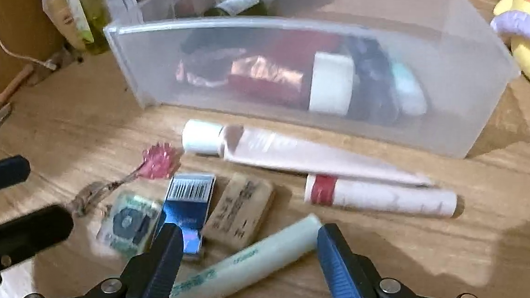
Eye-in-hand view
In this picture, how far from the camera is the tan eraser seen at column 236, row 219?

13.9 cm.

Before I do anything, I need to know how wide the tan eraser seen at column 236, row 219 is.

2.4 cm.

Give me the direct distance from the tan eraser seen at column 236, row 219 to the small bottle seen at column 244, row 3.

20.6 cm.

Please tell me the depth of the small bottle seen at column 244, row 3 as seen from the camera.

24.3 cm.

